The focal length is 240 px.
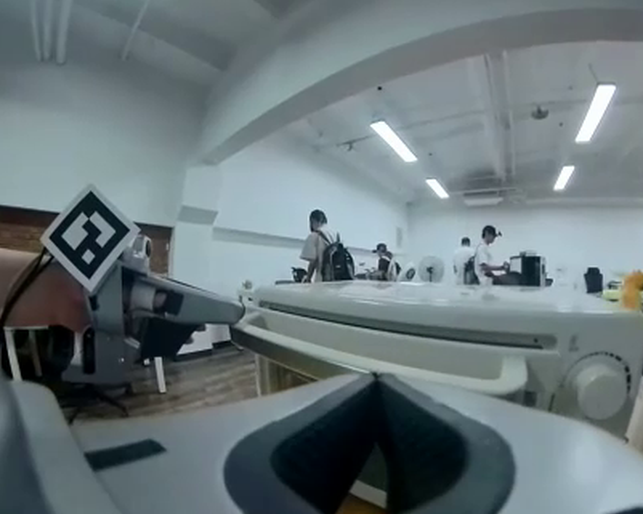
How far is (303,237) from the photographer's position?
395.7 cm

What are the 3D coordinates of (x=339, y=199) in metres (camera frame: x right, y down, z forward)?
(0.311, -1.088, 4.508)

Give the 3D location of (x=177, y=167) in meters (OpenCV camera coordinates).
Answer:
(-1.624, -0.959, 2.527)

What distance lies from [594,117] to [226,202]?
15.145ft

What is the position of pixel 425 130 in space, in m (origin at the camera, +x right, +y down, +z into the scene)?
(1.705, -2.219, 3.602)

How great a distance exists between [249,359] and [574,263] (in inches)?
260.76

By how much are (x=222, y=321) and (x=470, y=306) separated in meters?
0.235

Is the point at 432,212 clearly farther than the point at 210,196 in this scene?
Yes

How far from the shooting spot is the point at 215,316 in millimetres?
242

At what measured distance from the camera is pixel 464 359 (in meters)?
0.153

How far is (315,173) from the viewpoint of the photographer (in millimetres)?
4069

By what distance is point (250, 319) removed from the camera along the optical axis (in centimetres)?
30.7

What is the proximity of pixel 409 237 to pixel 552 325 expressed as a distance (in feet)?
21.468

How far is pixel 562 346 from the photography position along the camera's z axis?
10.7 centimetres

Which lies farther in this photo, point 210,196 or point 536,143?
point 536,143

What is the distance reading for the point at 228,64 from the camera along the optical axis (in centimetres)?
234.3

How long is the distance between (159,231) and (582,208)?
7.776 metres

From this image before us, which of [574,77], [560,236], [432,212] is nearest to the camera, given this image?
[574,77]

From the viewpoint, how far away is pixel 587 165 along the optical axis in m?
3.208

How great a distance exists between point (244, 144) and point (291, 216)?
5.530ft

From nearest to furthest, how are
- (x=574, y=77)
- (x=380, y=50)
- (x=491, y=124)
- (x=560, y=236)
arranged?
(x=380, y=50)
(x=574, y=77)
(x=491, y=124)
(x=560, y=236)

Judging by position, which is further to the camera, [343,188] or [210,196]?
[343,188]

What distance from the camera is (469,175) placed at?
16.588ft
